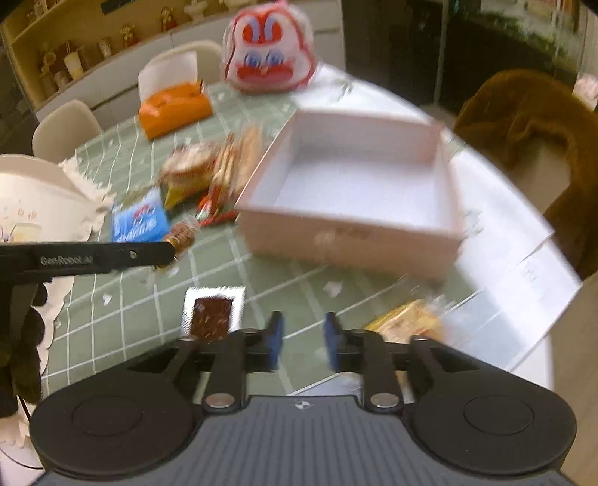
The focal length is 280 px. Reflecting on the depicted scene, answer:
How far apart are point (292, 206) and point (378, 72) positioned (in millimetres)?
2528

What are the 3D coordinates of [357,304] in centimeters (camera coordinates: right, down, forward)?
(4.9, 4.6, 24.4)

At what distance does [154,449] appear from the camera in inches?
1.42

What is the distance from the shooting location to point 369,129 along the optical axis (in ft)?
1.101

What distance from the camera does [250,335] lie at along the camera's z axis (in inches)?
3.70

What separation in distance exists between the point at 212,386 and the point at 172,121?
0.573 meters

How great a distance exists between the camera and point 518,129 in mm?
453

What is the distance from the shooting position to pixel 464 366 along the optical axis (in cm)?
6.8

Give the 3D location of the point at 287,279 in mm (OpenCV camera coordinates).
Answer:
(-14, 26, 267)

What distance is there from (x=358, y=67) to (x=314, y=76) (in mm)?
2405

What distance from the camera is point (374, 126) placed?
33.0cm

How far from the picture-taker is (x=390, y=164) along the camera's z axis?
35.4 centimetres

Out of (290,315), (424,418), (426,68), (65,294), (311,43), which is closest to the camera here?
(424,418)

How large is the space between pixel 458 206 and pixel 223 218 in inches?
9.90

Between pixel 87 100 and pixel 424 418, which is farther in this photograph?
pixel 87 100

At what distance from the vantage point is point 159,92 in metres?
0.456

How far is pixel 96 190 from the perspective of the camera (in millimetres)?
412

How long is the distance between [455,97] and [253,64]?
6.803 feet

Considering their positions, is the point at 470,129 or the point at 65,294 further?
the point at 470,129

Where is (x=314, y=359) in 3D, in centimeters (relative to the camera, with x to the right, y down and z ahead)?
(1.0, 8.9, 22.0)

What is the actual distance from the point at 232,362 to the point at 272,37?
23.52 inches

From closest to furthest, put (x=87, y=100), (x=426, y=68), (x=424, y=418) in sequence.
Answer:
1. (x=424, y=418)
2. (x=87, y=100)
3. (x=426, y=68)

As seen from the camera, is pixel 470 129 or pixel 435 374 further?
pixel 470 129
